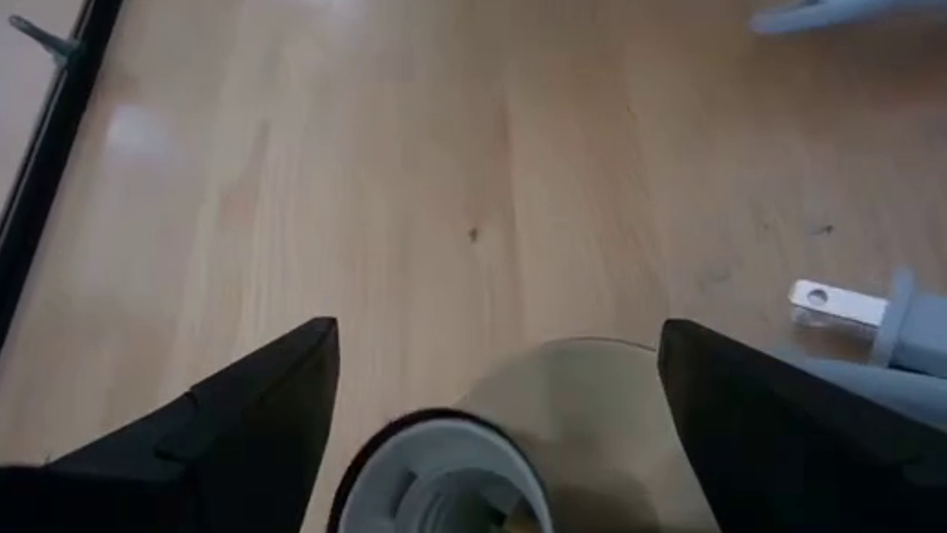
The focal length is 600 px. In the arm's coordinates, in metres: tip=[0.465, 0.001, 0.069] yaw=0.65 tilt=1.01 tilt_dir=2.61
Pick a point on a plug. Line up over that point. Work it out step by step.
Plug: pixel (892, 320)
Going straight down, the gripper lands at: (613, 419)
Gap right in the image ~ 0.065 m
Gap up in the image ~ 0.011 m
Image right, in the arm's axes = (cos(yaw), sin(yaw)) = (cos(0.65), sin(0.65)) = (0.796, 0.605)
Image up, in the arm's axes = (-sin(yaw), cos(yaw)) = (-0.605, 0.796)
Move = gap right * image right + gap up * image up = 0.065 * (0.796, 0.605) + 0.011 * (-0.605, 0.796) = (0.045, 0.048) m
New position = tip + move = (0.465, 0.001) + (0.045, 0.048) = (0.510, 0.049) m
Length of the move = sqrt(0.045**2 + 0.048**2) = 0.066 m
Already lined up (within 0.02 m)? 0.066 >= 0.02, so no
